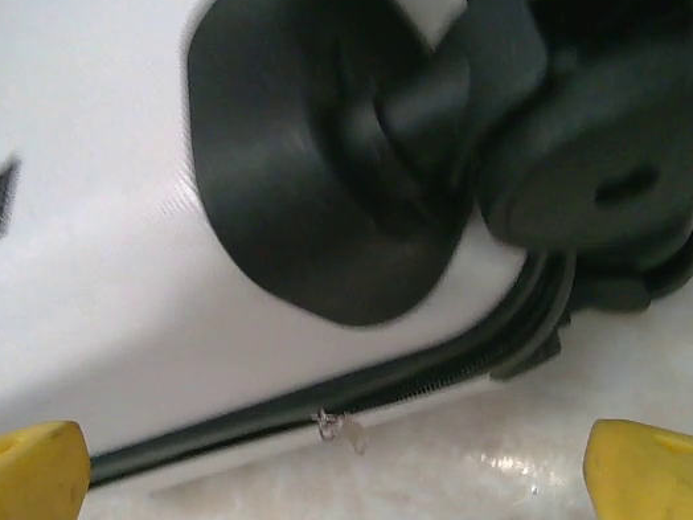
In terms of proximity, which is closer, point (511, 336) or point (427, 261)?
point (427, 261)

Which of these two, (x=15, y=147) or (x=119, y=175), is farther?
(x=15, y=147)

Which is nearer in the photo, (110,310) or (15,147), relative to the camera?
(110,310)

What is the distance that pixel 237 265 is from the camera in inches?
4.28

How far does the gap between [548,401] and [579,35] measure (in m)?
0.19

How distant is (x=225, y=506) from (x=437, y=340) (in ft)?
0.79

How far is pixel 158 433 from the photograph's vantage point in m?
0.21

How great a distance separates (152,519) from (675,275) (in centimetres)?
35.7

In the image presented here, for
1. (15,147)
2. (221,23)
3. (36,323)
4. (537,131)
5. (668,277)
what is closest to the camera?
(537,131)

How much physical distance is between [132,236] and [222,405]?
0.09 meters

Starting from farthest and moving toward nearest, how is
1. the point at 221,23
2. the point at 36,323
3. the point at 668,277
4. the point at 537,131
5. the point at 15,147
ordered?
the point at 668,277, the point at 15,147, the point at 36,323, the point at 221,23, the point at 537,131

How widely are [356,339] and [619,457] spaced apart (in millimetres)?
80

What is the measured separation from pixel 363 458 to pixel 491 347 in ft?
0.52

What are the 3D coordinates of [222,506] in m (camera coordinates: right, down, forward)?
(-0.080, 0.158, 0.334)

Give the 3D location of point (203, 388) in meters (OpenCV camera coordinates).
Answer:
(-0.047, 0.042, 0.171)

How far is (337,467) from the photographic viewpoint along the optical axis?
0.30 meters

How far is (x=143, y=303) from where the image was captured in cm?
12.7

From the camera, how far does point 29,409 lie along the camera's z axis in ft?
0.54

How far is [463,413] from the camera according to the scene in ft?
0.89

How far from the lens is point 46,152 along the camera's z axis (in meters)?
0.15

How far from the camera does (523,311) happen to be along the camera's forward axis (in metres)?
0.16

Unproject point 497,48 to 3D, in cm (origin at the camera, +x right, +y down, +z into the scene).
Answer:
(2.8, -3.9, 9.6)

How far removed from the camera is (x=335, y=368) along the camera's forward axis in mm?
171
